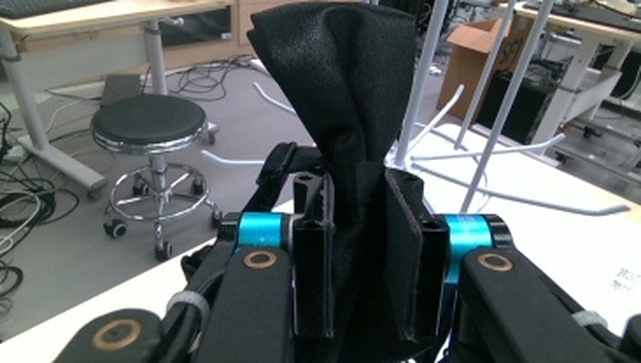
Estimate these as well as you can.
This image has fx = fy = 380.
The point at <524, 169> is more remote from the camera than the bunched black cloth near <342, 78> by 22 inches.
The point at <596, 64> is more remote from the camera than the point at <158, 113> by 50 inches.
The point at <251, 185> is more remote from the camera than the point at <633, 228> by 43 inches.
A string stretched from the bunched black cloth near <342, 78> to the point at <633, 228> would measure 25 inches.
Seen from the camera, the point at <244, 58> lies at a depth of 112 inches.
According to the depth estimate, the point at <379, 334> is 3 inches from the camera.
